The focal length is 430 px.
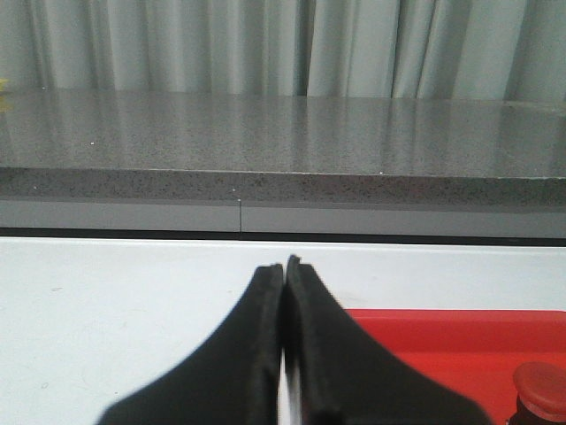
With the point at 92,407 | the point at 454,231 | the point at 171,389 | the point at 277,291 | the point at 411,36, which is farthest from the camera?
the point at 411,36

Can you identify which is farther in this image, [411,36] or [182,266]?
[411,36]

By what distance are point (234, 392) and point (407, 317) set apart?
0.350 metres

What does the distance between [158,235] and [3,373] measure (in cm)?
26.0

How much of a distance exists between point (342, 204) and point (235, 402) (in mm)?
510

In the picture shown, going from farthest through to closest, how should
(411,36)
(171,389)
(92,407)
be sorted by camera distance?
(411,36) > (92,407) > (171,389)

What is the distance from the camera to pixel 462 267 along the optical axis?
1.719 feet

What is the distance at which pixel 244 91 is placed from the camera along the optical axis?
111.7 cm

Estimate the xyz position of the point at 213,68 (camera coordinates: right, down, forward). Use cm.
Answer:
(-18.1, -31.9, 111.9)

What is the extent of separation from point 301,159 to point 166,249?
21.2 centimetres

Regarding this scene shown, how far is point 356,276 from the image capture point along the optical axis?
0.502 meters

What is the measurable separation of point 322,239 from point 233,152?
0.177m

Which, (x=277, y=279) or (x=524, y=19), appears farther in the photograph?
(x=524, y=19)

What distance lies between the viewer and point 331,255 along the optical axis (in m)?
0.546

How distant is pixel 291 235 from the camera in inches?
23.17

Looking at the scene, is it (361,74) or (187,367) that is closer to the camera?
(187,367)

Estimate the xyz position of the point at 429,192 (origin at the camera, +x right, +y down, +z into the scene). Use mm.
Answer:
(183, 0, 546)

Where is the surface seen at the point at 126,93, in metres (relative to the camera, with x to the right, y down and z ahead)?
(-0.393, -0.247, 1.086)

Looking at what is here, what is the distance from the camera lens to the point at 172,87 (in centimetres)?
111.5

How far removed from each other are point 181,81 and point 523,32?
85.6 centimetres

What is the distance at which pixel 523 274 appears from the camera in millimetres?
512

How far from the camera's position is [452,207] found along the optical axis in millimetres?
561

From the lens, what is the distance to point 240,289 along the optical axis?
1.550 ft
